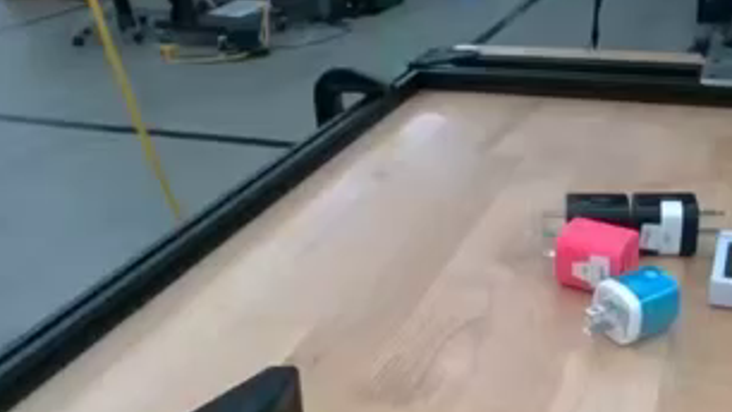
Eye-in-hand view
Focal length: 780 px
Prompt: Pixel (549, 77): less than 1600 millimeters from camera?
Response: Yes.

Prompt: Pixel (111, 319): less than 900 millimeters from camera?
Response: Yes.

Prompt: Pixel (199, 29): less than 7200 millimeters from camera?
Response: Yes.

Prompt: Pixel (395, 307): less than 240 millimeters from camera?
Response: No.

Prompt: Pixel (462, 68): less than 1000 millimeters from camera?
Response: Yes.

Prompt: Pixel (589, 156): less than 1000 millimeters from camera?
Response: Yes.

